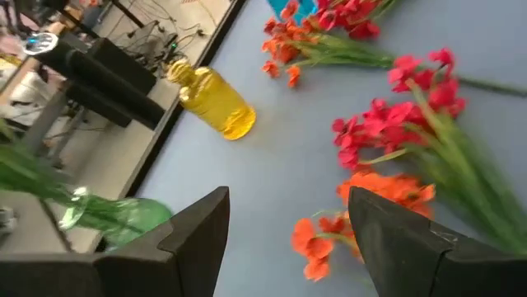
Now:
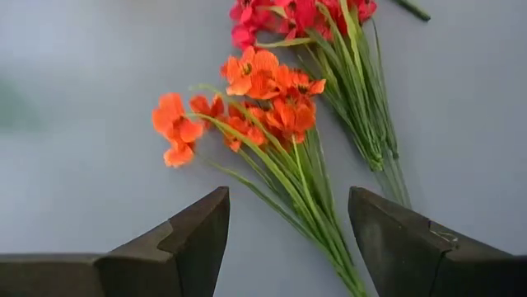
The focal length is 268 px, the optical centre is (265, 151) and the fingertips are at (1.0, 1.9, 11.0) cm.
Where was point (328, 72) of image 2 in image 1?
[434, 174]
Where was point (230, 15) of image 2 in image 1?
[333, 144]
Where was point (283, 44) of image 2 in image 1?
[384, 158]
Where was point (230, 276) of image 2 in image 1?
out of view
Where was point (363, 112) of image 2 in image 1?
[487, 207]
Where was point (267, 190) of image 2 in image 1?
out of view
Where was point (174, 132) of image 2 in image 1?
[309, 250]
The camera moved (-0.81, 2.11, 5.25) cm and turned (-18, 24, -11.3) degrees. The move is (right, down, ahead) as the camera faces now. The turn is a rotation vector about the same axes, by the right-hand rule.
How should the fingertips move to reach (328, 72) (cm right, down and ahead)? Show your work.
Match in image 1: (434, 174)
Lens distortion: small
Corrected for the turn = (434, 174) rotated by (18, -24, 11.3) degrees = (306, 109)
Parallax in y = 109 − 72 = 37 px
Pixels from centre = 109 − 151 = -42 px
Depth = (focal length × move down − pixels from centre × move ahead) ÷ parallax = (268 × 2.11 − (-42) × 5.25) ÷ 37 = (565.48 − (-220.5)) ÷ 37 = 785.98 ÷ 37 = 21.2 cm
Right of the camera = (x − centre x) × depth ÷ focal length = (328 − 265) × 21.2 ÷ 268 = 5.0 cm
Down from the camera = (y − centre y) × depth ÷ focal length = (72 − 151) × 21.2 ÷ 268 = -6.2 cm
From the fingertips = (right, down, depth) − fingertips = (5.0, -6.2, 21.2) − (1.0, 1.9, 11.0) = (4.0, -8.1, 10.2) cm
Is that point where the fingertips would close? no
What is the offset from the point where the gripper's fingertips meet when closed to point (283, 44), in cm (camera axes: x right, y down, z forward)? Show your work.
Match in image 1: (384, 158)
Lens distortion: small
Corrected for the turn = (384, 158) rotated by (18, -24, 11.3) degrees = (271, 86)
Parallax in y = 86 − 44 = 42 px
Pixels from centre = 86 − 151 = -65 px
Depth = (focal length × move down − pixels from centre × move ahead) ÷ parallax = (268 × 2.11 − (-65) × 5.25) ÷ 42 = (565.48 − (-341.25)) ÷ 42 = 906.73 ÷ 42 = 21.6 cm
Right of the camera = (x − centre x) × depth ÷ focal length = (283 − 265) × 21.6 ÷ 268 = 1.5 cm
Down from the camera = (y − centre y) × depth ÷ focal length = (44 − 151) × 21.6 ÷ 268 = -8.6 cm
From the fingertips = (right, down, depth) − fingertips = (1.5, -8.6, 21.6) − (1.0, 1.9, 11.0) = (0.5, -10.5, 10.6) cm
Is that point where the fingertips would close? no
